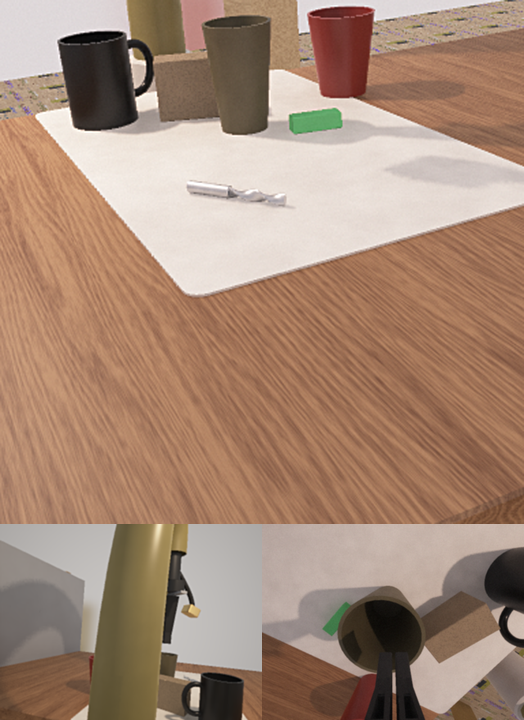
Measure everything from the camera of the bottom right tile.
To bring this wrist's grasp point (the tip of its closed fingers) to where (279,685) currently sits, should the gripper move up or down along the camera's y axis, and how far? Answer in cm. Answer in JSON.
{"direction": "down", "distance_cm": 9.4}

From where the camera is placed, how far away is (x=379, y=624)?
0.653 ft

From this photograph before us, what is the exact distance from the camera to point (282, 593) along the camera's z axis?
218mm

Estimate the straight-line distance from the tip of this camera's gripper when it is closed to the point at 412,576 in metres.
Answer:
0.144

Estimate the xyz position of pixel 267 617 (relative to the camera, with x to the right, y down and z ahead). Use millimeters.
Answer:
(-192, -6, 233)

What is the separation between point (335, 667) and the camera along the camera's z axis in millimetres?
269

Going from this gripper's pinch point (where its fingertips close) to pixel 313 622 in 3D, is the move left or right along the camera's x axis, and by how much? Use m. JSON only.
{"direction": "left", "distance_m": 0.122}

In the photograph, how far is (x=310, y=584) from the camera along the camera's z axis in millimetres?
212

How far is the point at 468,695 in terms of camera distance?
56.84 inches

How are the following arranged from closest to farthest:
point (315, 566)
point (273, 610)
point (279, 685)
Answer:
1. point (315, 566)
2. point (273, 610)
3. point (279, 685)

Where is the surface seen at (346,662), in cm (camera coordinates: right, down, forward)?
(-8.1, 6.9, 26.2)

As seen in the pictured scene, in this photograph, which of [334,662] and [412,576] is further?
[334,662]

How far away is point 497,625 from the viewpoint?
0.159 metres

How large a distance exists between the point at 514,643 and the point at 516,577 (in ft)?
0.239

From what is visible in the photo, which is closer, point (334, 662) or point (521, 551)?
point (521, 551)

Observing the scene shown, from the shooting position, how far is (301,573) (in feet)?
0.678

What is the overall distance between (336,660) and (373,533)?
203 millimetres

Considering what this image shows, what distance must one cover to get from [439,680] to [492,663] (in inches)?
3.72

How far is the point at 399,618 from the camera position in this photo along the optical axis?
20.4 centimetres

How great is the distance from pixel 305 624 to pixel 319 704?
17.7 centimetres

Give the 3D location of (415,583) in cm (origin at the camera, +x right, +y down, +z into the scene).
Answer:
(3.1, -5.2, 20.9)

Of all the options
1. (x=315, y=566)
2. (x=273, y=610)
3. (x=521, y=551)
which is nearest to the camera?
(x=521, y=551)

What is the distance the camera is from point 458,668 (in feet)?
0.859

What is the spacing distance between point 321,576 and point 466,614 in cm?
19.0

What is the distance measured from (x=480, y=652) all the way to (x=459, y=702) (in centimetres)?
145.7

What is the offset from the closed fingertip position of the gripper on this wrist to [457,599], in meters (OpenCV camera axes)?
(0.083, -0.055, 0.102)
